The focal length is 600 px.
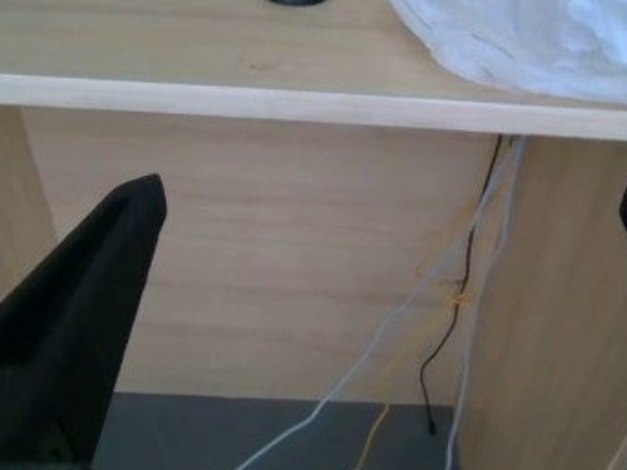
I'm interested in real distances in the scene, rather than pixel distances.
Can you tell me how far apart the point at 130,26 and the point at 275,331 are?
784 mm

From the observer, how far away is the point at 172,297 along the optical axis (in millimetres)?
1081

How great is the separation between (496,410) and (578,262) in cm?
36.4

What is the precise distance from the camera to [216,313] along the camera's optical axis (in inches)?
43.41

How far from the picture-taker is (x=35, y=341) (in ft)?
0.303

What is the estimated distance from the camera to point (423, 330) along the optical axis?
3.486 ft

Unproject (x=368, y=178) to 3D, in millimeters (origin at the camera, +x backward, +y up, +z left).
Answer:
(-881, 84, -81)

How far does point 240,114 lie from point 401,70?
0.101m

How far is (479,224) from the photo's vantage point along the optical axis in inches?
35.49

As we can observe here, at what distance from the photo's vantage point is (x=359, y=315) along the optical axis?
106.7 cm

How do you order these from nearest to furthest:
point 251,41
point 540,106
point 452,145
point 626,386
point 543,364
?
point 540,106
point 251,41
point 626,386
point 543,364
point 452,145

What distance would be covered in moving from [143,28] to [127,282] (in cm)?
33.9

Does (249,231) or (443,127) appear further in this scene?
(249,231)

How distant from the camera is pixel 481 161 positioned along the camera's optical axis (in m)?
0.847

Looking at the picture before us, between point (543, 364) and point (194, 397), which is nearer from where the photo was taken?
point (543, 364)

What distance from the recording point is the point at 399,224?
0.931 metres

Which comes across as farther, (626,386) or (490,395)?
(490,395)

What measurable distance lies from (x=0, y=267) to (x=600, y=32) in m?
0.838

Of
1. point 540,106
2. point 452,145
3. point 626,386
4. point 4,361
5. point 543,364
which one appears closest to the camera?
point 4,361

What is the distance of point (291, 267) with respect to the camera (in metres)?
1.012

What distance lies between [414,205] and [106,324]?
827 mm

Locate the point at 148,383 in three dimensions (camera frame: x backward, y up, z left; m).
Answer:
(-1.272, -0.306, 0.340)

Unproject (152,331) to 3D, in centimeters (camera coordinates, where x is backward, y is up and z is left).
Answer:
(-115.5, -18.2, 30.2)
